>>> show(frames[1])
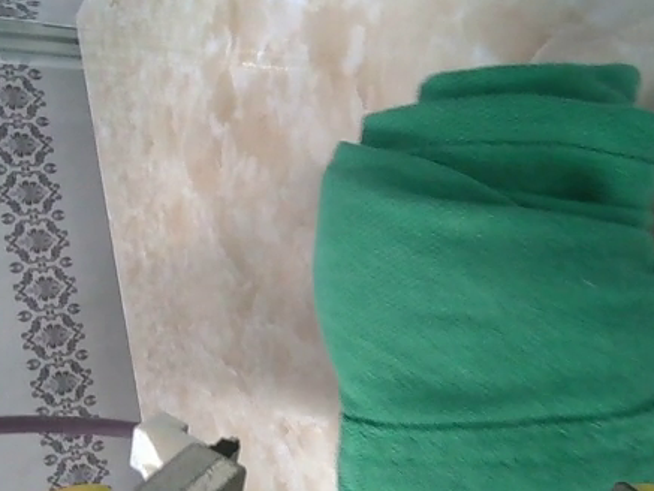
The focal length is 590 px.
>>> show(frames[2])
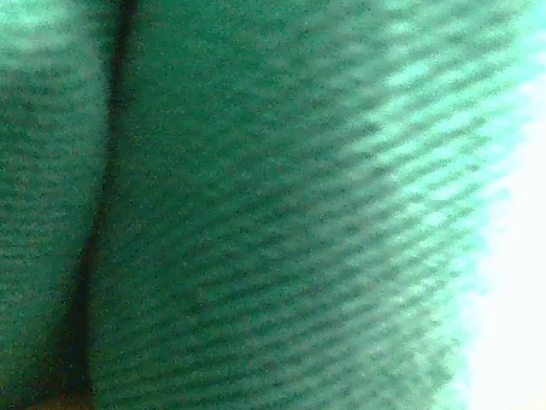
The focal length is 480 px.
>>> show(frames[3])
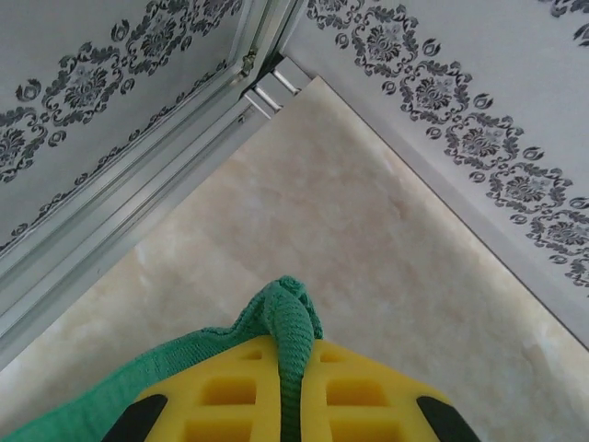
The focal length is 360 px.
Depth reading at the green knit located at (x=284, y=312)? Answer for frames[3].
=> Roughly 8.7 cm.
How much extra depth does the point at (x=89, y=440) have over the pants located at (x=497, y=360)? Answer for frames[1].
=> Roughly 60.9 cm.
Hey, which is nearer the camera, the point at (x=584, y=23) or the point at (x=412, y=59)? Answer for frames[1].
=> The point at (x=584, y=23).
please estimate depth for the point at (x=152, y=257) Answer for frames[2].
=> Roughly 5.3 cm.
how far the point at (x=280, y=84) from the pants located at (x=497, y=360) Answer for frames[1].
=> Roughly 27.6 cm.
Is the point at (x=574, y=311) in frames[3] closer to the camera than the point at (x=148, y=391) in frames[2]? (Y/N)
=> N.
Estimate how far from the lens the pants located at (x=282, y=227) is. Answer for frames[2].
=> Roughly 4.8 cm.
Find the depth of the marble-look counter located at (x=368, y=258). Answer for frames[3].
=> Roughly 33.4 cm.
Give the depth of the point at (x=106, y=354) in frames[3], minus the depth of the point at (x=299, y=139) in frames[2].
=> 20.4 cm.
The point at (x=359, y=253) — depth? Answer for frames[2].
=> Roughly 4.8 cm.
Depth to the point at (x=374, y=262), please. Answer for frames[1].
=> Roughly 14.5 cm.
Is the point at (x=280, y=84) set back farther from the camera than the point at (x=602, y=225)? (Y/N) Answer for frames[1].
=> Y.
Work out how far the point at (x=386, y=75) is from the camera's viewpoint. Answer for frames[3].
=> Roughly 31.8 cm.
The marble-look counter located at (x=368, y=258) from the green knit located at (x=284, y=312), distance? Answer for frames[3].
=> Roughly 25.9 cm.
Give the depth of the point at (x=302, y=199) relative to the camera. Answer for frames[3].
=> Roughly 32.5 cm.
